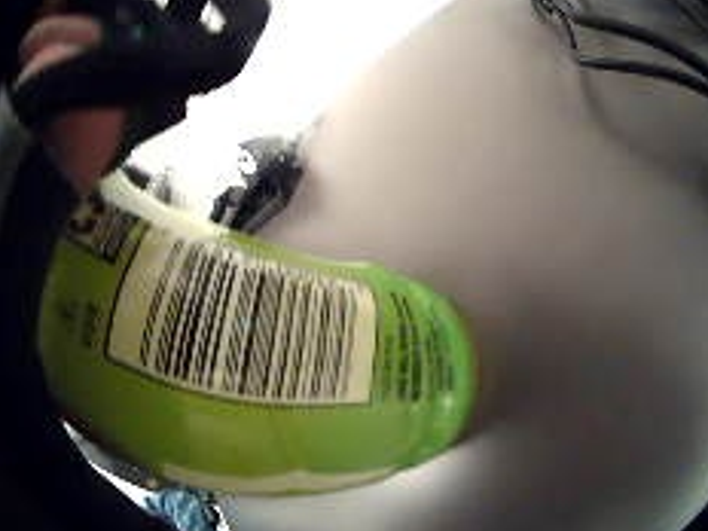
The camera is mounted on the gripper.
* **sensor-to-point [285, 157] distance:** 29.5 cm.
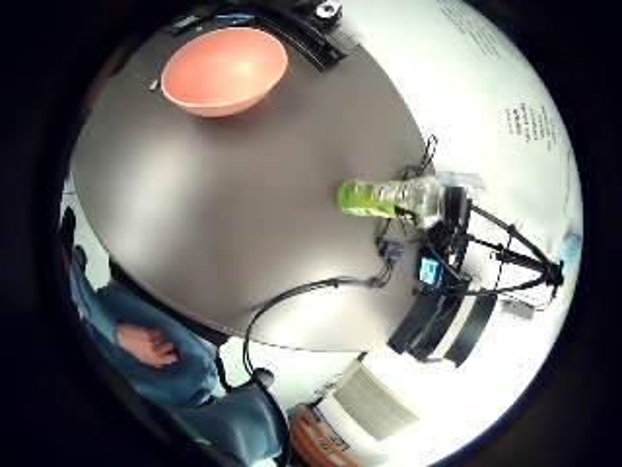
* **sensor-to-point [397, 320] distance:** 50.6 cm.
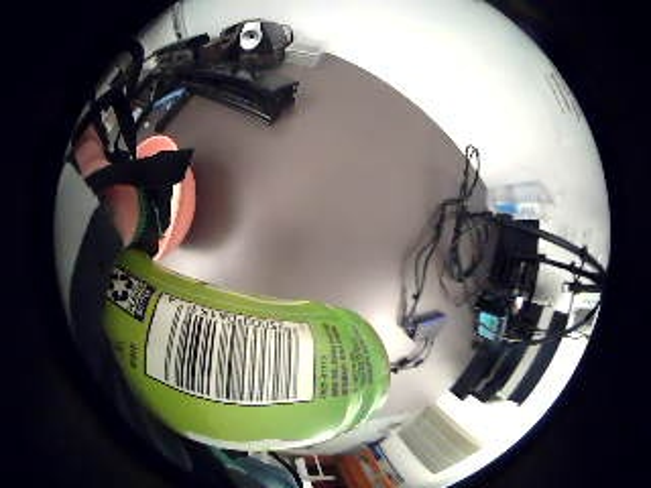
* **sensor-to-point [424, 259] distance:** 24.3 cm.
